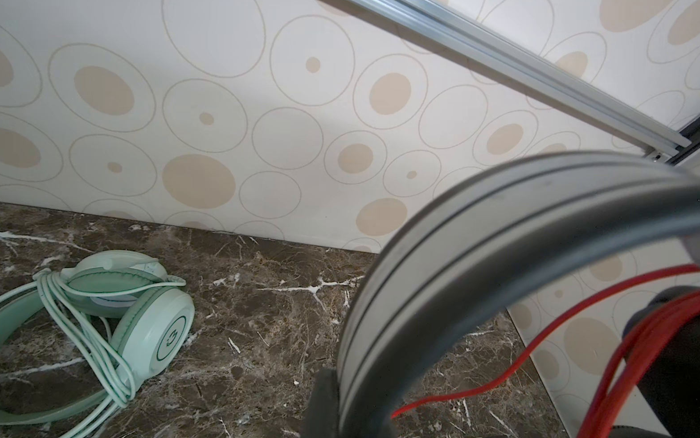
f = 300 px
camera proximity the surface at (172, 98) vs the surface at (227, 3):
the surface at (227, 3)
the surface at (38, 99) depth value:
34.2 centimeters
point-to-point distance the surface at (172, 98)–the surface at (227, 3):
13.2 centimeters
line length the surface at (102, 133) to the surface at (138, 248):
16.6 centimeters
the surface at (102, 133) depth value:
38.3 centimeters
distance from camera to the surface at (138, 248):
46.0 centimeters
the surface at (315, 415) camera range:
7.1 centimeters
Euclidean distance the surface at (247, 100) to the surface at (38, 99):
23.7 centimeters
